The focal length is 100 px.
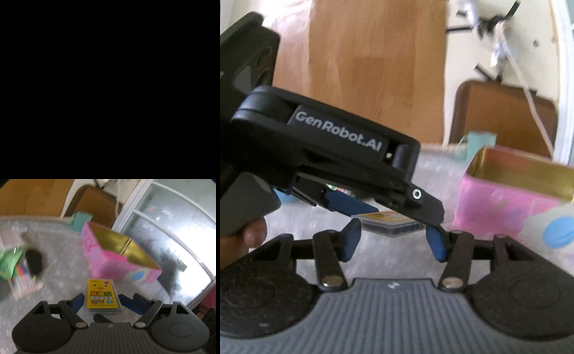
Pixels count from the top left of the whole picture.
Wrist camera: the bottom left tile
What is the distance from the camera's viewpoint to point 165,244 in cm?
51.1

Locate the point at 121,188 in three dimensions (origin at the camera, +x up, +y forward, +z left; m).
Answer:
(0.518, 0.464, -0.069)

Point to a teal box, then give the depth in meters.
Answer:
(81,219), 0.415 meters

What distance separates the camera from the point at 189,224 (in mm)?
393

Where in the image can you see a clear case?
(101, 295)

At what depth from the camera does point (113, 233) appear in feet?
1.71

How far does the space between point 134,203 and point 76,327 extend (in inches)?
28.49

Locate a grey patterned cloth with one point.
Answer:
(61, 266)

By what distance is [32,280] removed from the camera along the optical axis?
16.0cm

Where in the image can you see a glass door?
[175,239]

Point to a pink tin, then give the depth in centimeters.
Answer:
(100, 259), 24.4 centimeters

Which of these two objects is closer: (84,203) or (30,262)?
(30,262)

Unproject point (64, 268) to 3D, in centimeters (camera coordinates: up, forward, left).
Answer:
(0.7, 23.5, 11.5)

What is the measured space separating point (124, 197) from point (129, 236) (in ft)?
0.94

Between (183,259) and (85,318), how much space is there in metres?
0.57

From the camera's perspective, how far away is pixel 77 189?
32.4cm

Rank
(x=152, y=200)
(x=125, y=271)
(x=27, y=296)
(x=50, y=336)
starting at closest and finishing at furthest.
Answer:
(x=50, y=336) → (x=27, y=296) → (x=125, y=271) → (x=152, y=200)

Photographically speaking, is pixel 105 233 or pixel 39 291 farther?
pixel 105 233

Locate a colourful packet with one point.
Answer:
(23,282)

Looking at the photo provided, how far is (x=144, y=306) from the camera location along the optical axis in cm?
11.7

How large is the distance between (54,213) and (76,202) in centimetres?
11.6

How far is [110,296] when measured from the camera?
149mm

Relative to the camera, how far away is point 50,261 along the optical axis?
0.23 meters
